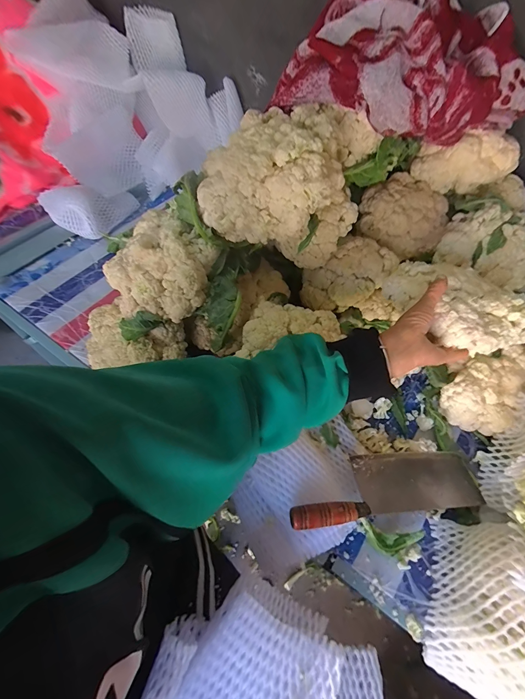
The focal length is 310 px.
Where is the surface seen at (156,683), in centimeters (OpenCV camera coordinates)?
(-10.1, 31.9, 29.4)

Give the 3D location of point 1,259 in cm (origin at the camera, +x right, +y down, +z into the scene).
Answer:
(-60.9, -21.1, 72.2)

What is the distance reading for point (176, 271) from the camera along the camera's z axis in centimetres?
45.6

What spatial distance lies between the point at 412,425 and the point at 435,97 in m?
0.481

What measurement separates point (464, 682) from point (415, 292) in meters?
0.466

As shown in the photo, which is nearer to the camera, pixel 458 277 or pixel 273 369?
pixel 273 369

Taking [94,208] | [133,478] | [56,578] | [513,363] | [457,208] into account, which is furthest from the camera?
[94,208]

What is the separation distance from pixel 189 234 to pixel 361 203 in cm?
34.4

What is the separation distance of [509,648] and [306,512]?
235 mm

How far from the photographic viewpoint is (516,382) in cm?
47.5

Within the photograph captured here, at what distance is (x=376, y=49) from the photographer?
0.408m

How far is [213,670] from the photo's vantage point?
1.024ft

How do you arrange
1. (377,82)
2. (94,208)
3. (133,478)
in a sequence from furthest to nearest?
(94,208) → (377,82) → (133,478)

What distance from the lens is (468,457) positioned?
0.509 meters

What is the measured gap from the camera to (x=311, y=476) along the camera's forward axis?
45.1cm

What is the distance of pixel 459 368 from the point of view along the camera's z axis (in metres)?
0.499

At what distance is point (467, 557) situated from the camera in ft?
1.292

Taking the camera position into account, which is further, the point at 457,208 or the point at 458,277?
the point at 457,208

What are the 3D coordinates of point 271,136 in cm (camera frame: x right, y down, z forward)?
(1.2, -28.5, 41.2)

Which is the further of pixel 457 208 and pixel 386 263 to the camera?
pixel 457 208

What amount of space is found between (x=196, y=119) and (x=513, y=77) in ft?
2.379

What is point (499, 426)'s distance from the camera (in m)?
0.475

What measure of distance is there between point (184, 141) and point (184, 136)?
0.50 inches
